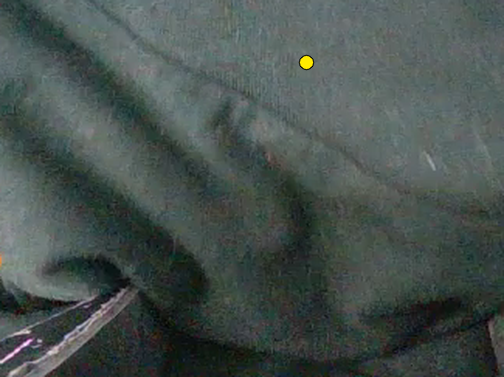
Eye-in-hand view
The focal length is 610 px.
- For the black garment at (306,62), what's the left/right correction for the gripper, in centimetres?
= 0.4 to the left
